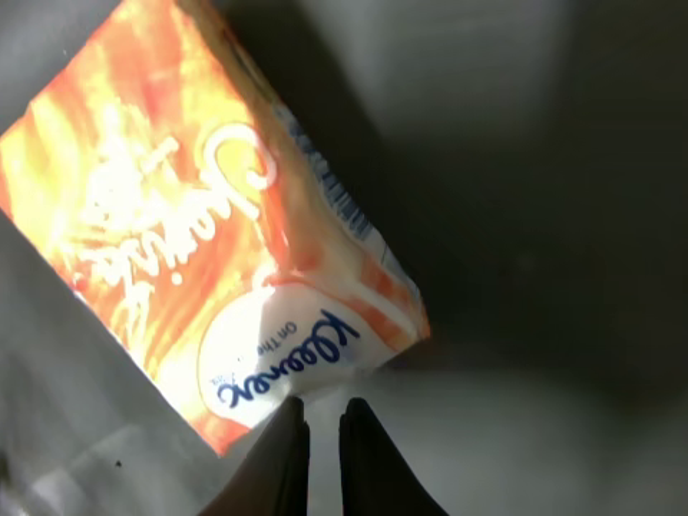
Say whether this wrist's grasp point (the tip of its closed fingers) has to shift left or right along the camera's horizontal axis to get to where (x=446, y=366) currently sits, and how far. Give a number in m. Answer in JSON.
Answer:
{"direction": "right", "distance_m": 0.030}

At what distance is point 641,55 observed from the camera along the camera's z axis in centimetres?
8.8

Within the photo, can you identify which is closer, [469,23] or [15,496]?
[469,23]

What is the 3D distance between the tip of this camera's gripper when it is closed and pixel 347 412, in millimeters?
12

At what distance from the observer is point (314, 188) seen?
0.255 feet

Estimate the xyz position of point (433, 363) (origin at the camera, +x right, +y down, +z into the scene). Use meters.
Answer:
(0.020, 0.024, 0.109)

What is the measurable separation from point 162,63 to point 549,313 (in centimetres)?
8.9

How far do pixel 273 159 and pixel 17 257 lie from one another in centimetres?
8.7

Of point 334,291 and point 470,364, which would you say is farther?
point 470,364

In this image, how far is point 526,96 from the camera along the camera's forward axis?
9.2 cm

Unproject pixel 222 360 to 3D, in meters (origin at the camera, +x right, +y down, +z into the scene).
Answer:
(-0.022, 0.018, 0.082)

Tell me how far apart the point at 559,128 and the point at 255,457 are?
82mm

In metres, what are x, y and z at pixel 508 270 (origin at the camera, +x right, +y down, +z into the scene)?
(0.035, 0.003, 0.101)

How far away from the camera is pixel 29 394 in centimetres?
12.8

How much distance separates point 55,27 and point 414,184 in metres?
0.09

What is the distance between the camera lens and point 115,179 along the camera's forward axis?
0.248 feet

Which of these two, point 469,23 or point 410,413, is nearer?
point 469,23

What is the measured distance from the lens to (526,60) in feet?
0.30

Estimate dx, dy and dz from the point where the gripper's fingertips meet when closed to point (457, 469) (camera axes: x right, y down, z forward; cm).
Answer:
(3.4, 1.8, 2.0)

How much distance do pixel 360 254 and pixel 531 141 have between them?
0.04 metres

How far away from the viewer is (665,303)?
99mm

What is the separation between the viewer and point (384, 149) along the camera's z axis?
0.10 m

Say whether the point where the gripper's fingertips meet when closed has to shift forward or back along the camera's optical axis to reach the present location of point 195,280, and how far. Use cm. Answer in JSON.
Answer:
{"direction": "back", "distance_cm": 1.7}

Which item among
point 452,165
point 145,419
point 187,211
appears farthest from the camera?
point 145,419

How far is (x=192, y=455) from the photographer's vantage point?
0.410 feet

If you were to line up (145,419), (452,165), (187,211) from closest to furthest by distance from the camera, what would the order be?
(187,211) < (452,165) < (145,419)
